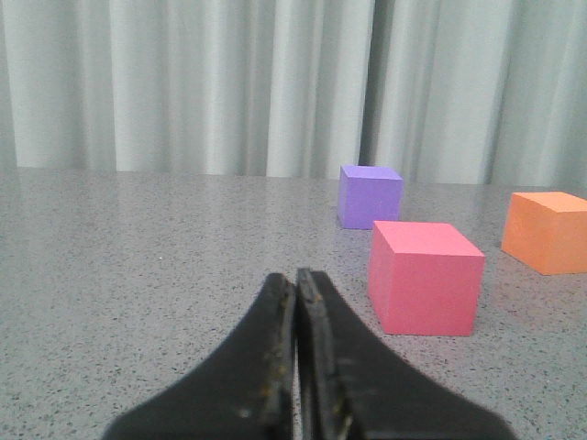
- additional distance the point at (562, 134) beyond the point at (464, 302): 432 mm
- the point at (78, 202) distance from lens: 543 mm
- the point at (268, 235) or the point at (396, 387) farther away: The point at (268, 235)
